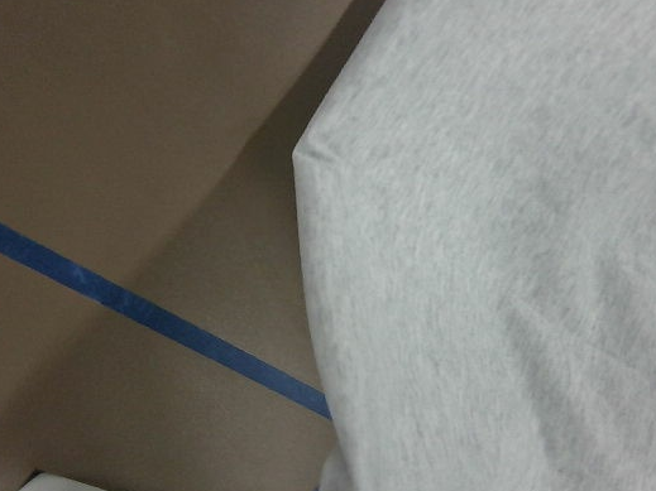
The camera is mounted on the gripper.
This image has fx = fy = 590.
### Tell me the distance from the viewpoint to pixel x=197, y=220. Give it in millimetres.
245 millimetres

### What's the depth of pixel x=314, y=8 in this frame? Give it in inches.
9.1 inches

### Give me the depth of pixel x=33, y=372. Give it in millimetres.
246 millimetres

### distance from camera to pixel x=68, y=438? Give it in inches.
10.2 inches

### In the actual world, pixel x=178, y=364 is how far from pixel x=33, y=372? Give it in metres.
0.059 metres

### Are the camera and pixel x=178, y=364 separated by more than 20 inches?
No

